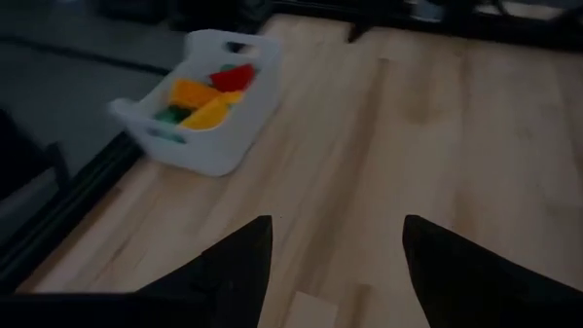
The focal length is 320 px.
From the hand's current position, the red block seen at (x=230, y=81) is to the left.
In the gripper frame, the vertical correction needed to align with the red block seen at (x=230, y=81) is 32 millimetres up.
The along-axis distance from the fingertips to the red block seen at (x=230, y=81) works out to 364 millimetres.
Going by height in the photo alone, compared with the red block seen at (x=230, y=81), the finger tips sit lower.
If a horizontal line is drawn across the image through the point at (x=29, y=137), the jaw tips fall below it.
